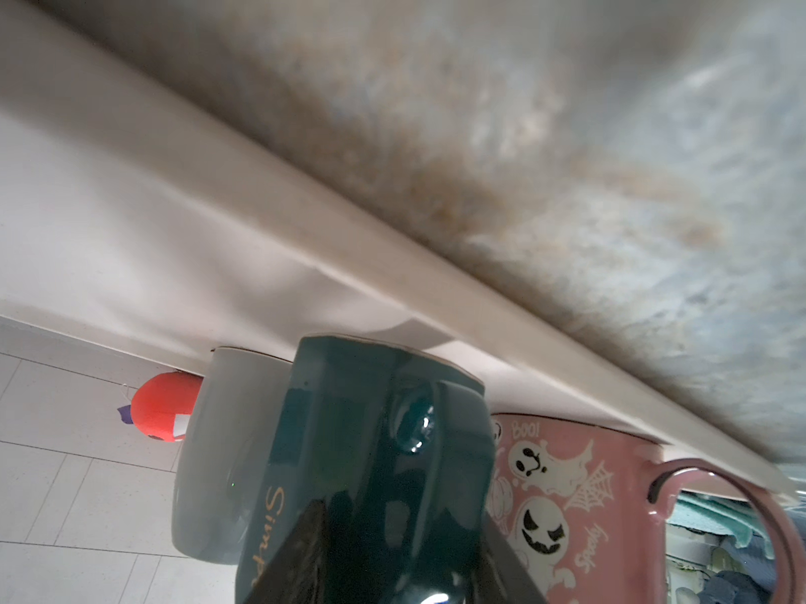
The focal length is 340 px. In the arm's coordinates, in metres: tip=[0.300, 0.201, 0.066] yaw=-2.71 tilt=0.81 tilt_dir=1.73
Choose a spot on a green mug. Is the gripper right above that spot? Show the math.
Green mug: at (407, 521)
Where the gripper would land: (429, 343)
Error right in the picture ≈ 0.004 m
Error up in the picture ≈ 0.020 m (as if seen from straight overhead; perspective puts the point's pixel below the landing spot)
Picture right, in the arm's axes = (cos(yaw), sin(yaw)) = (cos(-2.71), sin(-2.71)) = (-0.908, -0.418)
Picture up, in the arm's axes = (-sin(yaw), cos(yaw)) = (0.418, -0.908)
Move = error right * picture right + error up * picture up = 0.004 * (-0.908, -0.418) + 0.020 * (0.418, -0.908) = (0.005, -0.020) m
Target = tip + move = (0.300, 0.201) + (0.005, -0.020) = (0.305, 0.181) m
Length of the move = sqrt(0.005^2 + (-0.020)^2) = 0.021 m
Lined up (within 0.02 m)? 0.021 >= 0.02, so no
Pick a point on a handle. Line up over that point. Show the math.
Handle: at (666, 476)
Where the gripper would land: (429, 343)
Error right in the picture ≈ 0.113 m
Error up in the picture ≈ -0.049 m
Picture right, in the arm's axes = (cos(yaw), sin(yaw)) = (cos(-2.71), sin(-2.71)) = (-0.908, -0.418)
Picture up, in the arm's axes = (-sin(yaw), cos(yaw)) = (0.418, -0.908)
Move = error right * picture right + error up * picture up = 0.113 * (-0.908, -0.418) + (-0.049) * (0.418, -0.908) = (-0.123, -0.003) m
Target = tip + move = (0.300, 0.201) + (-0.123, -0.003) = (0.177, 0.198) m
Length of the move = sqrt((-0.123)^2 + (-0.003)^2) = 0.123 m
Lined up before the move (within 0.02 m)? 0.123 >= 0.02, so no
